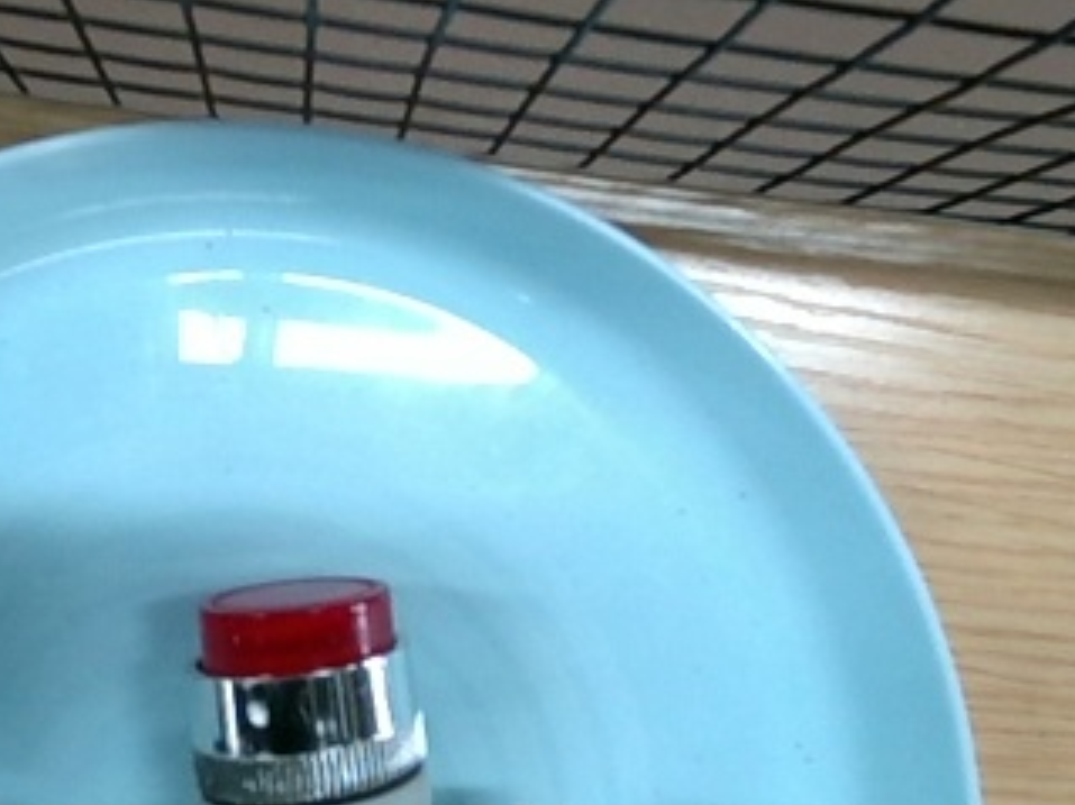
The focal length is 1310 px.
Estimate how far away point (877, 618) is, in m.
0.171
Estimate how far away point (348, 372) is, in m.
0.172
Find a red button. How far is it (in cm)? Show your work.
Location: (298, 624)
Opposite edges: (204, 635), (392, 618)
Apparent size = √((392 - 204)² + (635 - 618)²) = 189 px
Physical size ≈ 2.3 cm
Depth = focal length × physical size / apparent size = 1310 × 2.3 / 189 = 15.9 cm
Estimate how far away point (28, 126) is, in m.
0.177
